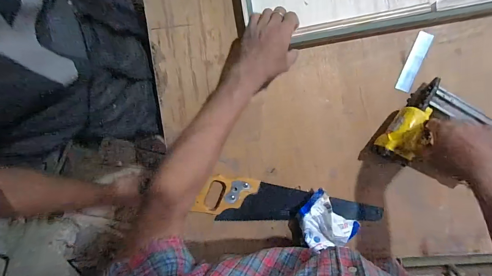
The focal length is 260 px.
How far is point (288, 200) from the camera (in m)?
0.544
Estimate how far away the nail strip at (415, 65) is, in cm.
51.2
